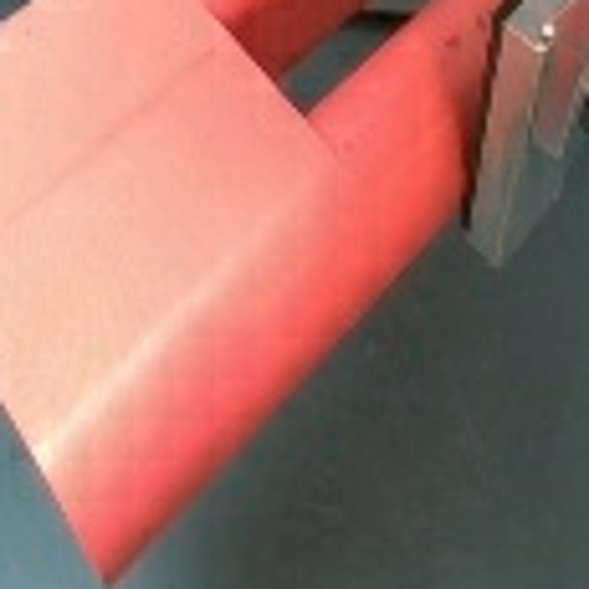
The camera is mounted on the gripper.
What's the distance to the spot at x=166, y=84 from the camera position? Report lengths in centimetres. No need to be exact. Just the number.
12
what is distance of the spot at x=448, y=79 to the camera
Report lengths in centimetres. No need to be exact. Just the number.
13
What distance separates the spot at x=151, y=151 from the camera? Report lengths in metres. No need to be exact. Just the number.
0.12
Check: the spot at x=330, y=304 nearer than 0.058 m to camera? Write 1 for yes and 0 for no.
0
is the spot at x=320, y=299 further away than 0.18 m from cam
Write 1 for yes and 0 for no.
0
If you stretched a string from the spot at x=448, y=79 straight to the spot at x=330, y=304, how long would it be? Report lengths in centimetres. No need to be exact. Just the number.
3
